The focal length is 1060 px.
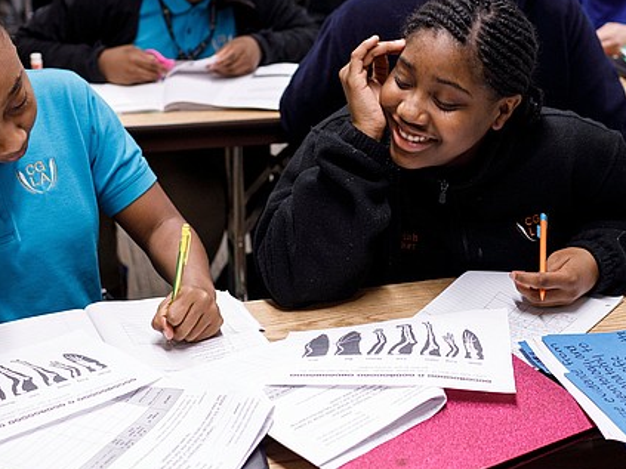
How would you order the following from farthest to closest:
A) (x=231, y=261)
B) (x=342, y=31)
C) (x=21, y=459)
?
(x=231, y=261) > (x=342, y=31) > (x=21, y=459)

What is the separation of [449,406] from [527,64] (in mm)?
552

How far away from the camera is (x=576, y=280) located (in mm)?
1480

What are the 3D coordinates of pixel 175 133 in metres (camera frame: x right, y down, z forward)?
(-0.30, -0.22, 2.29)

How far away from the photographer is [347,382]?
4.14ft

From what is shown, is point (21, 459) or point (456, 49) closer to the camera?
point (21, 459)

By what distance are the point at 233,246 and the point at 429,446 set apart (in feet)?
5.07

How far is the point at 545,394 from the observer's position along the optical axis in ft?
4.13

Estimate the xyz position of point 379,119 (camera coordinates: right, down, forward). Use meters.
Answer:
(0.10, -0.17, 1.59)

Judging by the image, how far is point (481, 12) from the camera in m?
1.51

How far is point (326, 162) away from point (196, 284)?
0.85ft

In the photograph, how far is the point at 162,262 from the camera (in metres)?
1.62

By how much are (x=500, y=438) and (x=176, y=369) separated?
15.9 inches

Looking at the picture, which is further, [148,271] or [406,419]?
[148,271]

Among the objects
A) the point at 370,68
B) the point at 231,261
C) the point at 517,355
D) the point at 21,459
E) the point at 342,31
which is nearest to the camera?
the point at 21,459

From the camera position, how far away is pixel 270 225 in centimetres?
157

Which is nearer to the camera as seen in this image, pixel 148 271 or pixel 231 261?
pixel 231 261

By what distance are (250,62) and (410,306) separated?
1.20 meters

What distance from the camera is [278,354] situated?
53.2 inches

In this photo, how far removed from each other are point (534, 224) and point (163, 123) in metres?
0.94

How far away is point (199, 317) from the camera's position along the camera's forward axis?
54.4 inches

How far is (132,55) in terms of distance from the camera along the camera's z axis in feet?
8.10

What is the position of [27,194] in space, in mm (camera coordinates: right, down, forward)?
(-402, -57, 1516)
